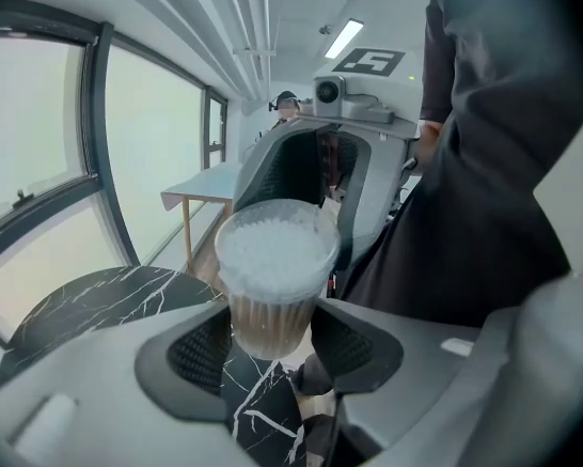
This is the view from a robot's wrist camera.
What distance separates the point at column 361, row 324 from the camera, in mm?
76
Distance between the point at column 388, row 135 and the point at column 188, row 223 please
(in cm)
133.0
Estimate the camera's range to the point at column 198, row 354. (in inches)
2.6
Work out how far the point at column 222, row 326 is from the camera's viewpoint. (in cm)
8.7
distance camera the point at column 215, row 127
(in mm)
2163
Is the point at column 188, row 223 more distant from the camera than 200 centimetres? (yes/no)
No
